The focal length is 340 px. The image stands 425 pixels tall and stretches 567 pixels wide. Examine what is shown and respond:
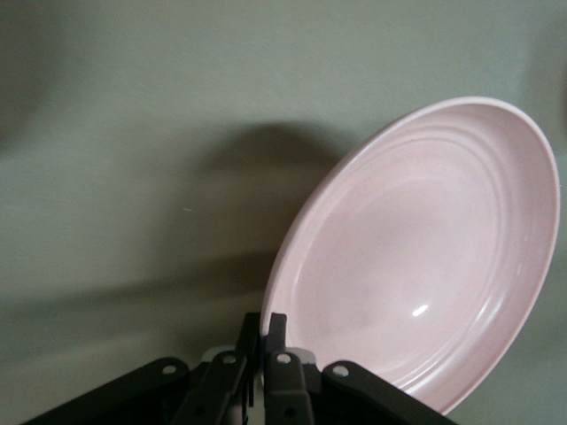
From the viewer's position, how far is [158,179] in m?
0.191

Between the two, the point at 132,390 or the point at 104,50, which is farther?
the point at 104,50

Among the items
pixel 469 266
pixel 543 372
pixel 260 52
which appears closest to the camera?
pixel 260 52

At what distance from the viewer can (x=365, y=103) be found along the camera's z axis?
0.238 metres

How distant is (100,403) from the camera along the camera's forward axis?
0.096 metres

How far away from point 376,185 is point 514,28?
228 millimetres

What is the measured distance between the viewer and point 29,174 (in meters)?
0.165

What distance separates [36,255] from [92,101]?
3.29 inches

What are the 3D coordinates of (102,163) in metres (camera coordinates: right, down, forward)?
(-0.096, -0.028, 0.177)

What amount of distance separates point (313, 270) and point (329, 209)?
3.4 cm

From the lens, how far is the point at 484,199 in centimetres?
20.4

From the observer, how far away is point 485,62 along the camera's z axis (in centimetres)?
27.7

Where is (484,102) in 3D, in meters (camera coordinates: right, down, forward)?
(0.090, -0.052, 0.155)

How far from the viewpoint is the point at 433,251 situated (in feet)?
0.685

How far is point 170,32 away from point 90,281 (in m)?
0.140

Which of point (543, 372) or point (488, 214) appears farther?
point (543, 372)

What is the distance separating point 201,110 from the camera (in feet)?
0.634

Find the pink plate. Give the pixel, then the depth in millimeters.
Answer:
[425, 257], 208 millimeters
